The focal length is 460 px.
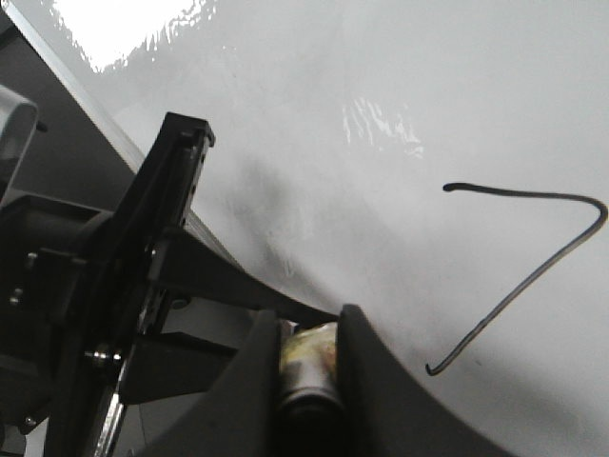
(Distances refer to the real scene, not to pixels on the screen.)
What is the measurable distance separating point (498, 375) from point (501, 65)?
0.13m

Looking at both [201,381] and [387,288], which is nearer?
[201,381]

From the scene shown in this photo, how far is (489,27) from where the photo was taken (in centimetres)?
19.2

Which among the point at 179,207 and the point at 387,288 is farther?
the point at 387,288

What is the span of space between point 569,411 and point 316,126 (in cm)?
17.7

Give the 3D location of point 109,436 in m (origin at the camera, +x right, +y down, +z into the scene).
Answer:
(-0.075, 0.082, 0.178)

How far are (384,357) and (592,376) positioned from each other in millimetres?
129

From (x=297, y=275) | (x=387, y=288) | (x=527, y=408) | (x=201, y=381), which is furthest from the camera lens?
(x=297, y=275)

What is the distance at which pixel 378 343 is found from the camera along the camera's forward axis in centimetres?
9.2

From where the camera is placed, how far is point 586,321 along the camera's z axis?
17.3cm

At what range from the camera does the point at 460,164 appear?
0.667 ft

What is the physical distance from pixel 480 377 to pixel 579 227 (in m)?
0.08

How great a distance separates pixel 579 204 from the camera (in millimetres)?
173

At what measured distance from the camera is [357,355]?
0.09 meters

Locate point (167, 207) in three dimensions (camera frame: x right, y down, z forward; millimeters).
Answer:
(-58, -5, 194)

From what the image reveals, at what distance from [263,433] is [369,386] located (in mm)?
20

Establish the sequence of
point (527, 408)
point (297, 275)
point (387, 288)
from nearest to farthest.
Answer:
point (527, 408) < point (387, 288) < point (297, 275)

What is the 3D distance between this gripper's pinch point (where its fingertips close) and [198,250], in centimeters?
7.3

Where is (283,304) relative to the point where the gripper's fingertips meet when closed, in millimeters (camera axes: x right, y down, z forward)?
(-10, 0, 58)

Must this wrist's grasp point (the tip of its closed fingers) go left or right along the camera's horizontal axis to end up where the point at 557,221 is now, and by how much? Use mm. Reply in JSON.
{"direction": "right", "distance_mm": 94}

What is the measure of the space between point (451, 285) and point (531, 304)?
0.111ft

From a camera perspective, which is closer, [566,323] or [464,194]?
[566,323]

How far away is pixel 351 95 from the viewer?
0.24m

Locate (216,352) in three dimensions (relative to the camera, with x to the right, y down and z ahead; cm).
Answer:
(-3.3, 4.8, 16.9)

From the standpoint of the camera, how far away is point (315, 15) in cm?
25.6

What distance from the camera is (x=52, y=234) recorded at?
165mm

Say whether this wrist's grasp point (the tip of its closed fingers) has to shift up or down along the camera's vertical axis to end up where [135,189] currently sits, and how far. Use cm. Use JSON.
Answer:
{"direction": "up", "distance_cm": 4.3}
